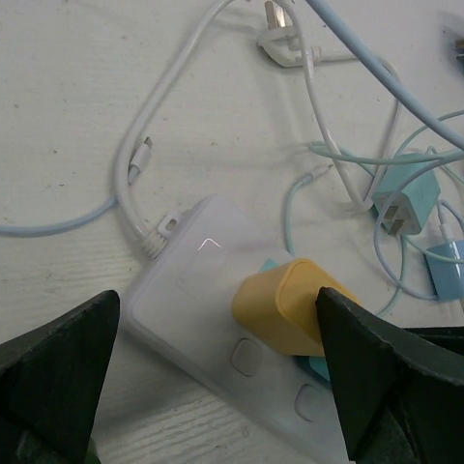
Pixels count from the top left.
Operator: Estimate the position of the white power strip with respect to the gripper's fingertips: three numbers x, y, z in inches, camera axes x right, y down, z forward.
Robot: (-0.7, 0.2, 0.8)
Operator: With axes x right, y down, z forward, give the vector in inches that goes from the camera to the yellow plug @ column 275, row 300.
Robot: (0.5, 1.0, 5.7)
